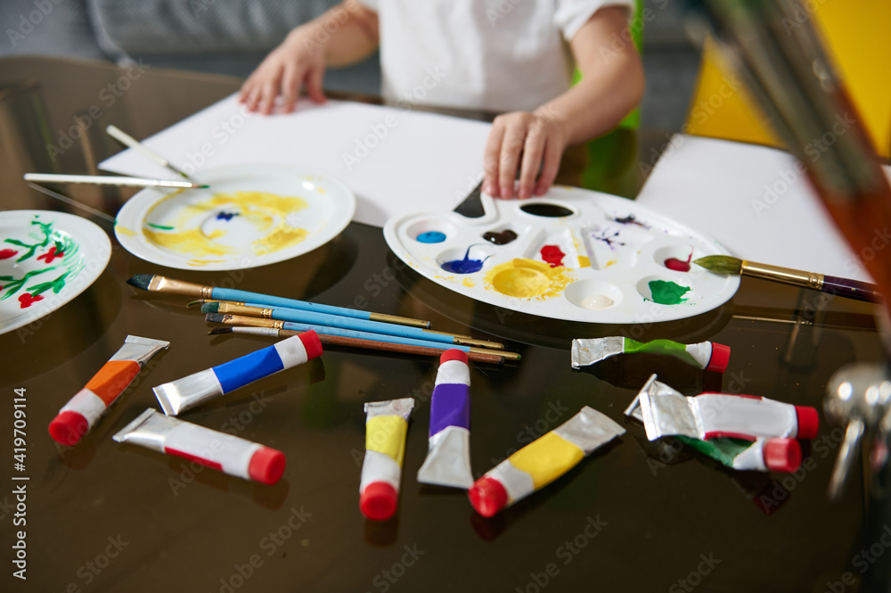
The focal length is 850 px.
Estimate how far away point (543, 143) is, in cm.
61.6
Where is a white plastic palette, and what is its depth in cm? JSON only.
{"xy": [566, 259], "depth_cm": 52.3}
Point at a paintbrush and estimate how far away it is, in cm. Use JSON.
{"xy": [348, 334], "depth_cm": 45.4}
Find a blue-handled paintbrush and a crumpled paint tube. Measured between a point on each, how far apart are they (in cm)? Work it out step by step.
Blue-handled paintbrush: at (343, 322), depth ≈ 46.2 cm
Crumpled paint tube: at (721, 415), depth ≈ 39.2 cm
Difference across the image ≈ 18.8 cm
Depth difference = 46.2 - 39.2 = 7.0 cm
Straight-line distance = √(difference across the image² + depth difference²) = √(18.8² + 7.0²) = 20.1 cm
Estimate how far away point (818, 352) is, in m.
0.455
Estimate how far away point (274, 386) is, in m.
0.429
